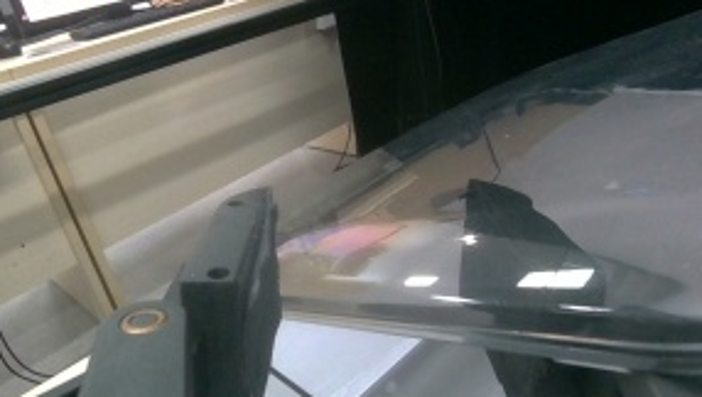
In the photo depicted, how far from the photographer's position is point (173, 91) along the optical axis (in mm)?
1378

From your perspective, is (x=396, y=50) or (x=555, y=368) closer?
(x=555, y=368)

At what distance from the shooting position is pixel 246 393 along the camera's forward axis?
0.255 ft

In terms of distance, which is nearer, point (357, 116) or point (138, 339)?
point (138, 339)

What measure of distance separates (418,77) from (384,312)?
4.562ft

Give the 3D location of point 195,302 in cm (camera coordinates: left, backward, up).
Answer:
(2.2, -7.3, -1.5)

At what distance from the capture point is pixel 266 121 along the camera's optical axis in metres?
1.62

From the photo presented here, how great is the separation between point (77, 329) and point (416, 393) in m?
1.46

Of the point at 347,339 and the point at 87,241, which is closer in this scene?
the point at 347,339

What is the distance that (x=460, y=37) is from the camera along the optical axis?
137.3 cm

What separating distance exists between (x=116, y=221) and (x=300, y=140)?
0.64 m

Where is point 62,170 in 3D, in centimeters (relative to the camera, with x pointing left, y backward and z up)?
(68.5, -121.6, 6.7)

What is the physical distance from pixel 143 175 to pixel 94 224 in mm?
177

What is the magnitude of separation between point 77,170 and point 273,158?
0.60 metres

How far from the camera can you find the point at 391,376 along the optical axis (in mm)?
257

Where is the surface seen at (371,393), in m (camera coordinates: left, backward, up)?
(-0.009, -0.249, -0.091)

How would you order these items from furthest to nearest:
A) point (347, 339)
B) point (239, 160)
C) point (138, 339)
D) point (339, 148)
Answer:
point (339, 148) → point (239, 160) → point (347, 339) → point (138, 339)

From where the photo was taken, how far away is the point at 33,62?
109.9cm

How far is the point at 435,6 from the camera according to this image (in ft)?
4.44

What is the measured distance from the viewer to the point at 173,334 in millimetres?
66

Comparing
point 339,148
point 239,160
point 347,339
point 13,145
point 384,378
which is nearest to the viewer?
point 384,378

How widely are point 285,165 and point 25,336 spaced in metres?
1.10

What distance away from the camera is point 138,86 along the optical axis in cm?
131.1
